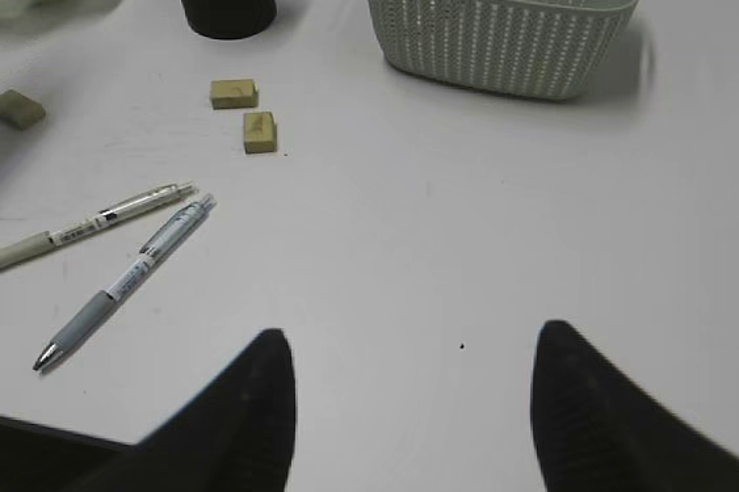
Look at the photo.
how far left-right is the basket seen at x=512, y=20 relative to the hand
Use millimetres. Digits only. Count right as positive.

+74

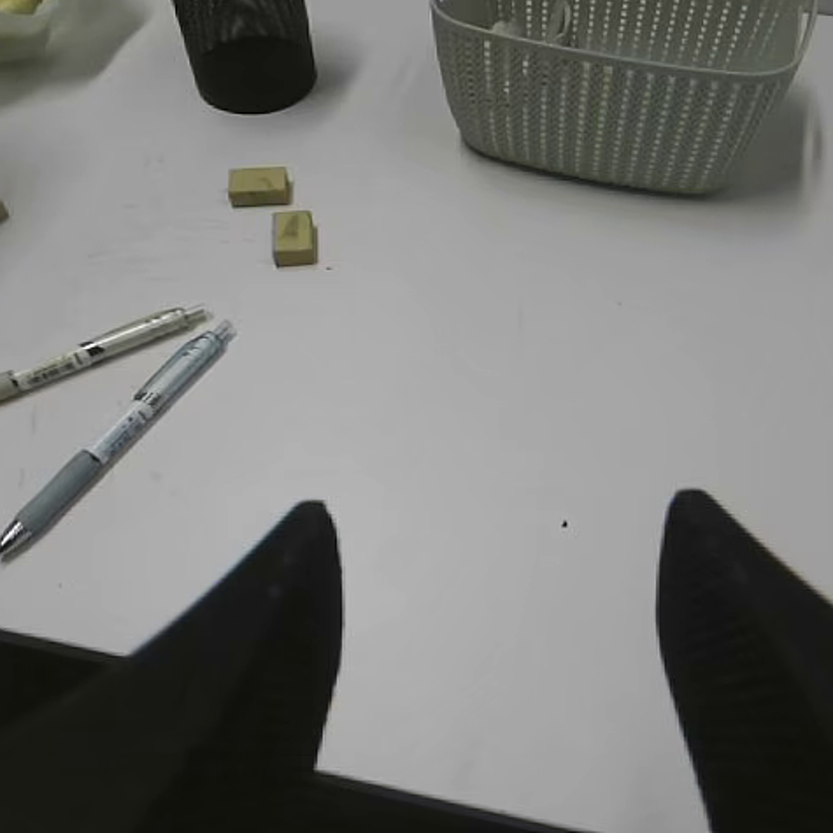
how far left-right is the basket seen at x=635, y=88 relative to the hand
Use millimetres. Digits only. Positive means right.

+75

